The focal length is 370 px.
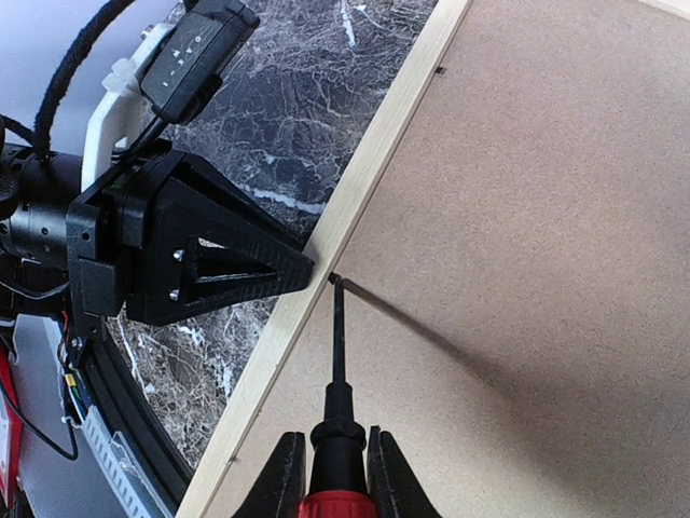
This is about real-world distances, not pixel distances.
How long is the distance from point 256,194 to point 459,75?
0.493ft

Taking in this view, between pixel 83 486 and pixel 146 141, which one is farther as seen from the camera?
pixel 83 486

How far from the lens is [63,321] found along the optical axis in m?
0.35

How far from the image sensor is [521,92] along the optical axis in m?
0.15

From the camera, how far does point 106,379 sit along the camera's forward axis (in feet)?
1.00

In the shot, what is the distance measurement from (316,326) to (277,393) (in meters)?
0.04

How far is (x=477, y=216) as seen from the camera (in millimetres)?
154

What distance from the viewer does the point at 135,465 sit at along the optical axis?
25.8 cm

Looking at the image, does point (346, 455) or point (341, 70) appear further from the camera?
point (341, 70)

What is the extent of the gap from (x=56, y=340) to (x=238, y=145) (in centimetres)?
35.7

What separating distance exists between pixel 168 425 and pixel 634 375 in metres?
0.30

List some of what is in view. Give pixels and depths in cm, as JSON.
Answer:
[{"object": "red-handled screwdriver", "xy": [335, 356], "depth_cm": 12.8}]

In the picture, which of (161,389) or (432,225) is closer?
(432,225)

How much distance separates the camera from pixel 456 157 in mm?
163

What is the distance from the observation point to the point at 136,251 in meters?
0.14

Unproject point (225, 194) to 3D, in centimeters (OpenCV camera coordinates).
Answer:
(-5.1, -3.0, 16.6)

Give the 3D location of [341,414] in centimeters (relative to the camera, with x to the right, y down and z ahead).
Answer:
(0.2, 4.4, 9.9)

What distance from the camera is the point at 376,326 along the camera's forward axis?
0.17 meters
